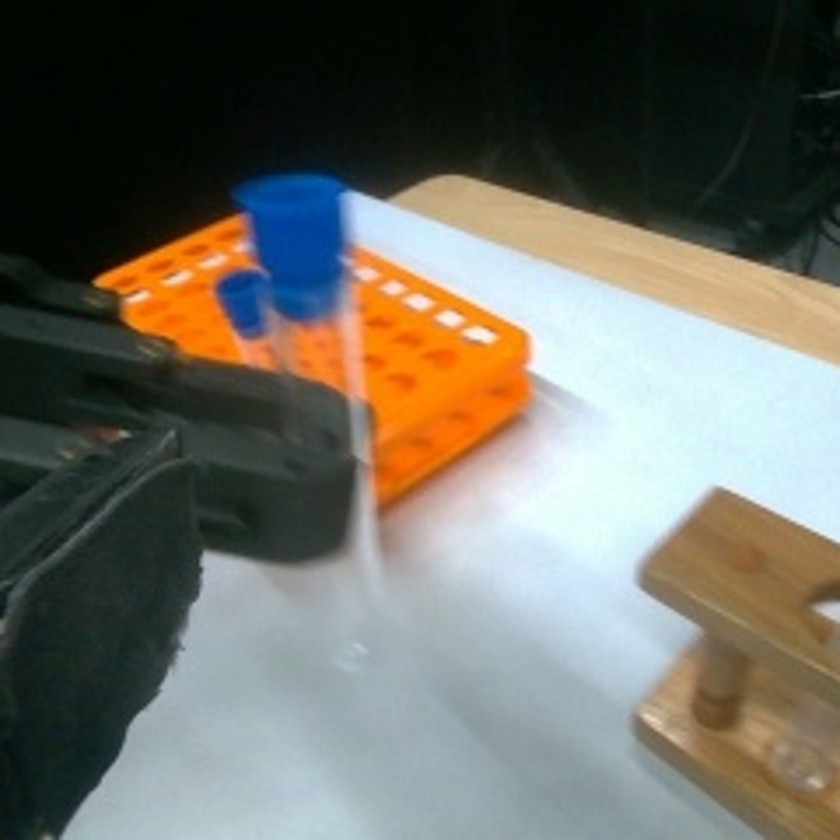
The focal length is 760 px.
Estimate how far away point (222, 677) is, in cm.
27.4
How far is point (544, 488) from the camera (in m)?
0.33
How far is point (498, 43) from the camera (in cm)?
145.2
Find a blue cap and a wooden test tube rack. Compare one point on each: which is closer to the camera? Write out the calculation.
Blue cap: pixel (292, 201), depth ≈ 11.3 cm
Wooden test tube rack: pixel (743, 568), depth ≈ 17.7 cm
Comparison: 11.3 < 17.7
Answer: blue cap
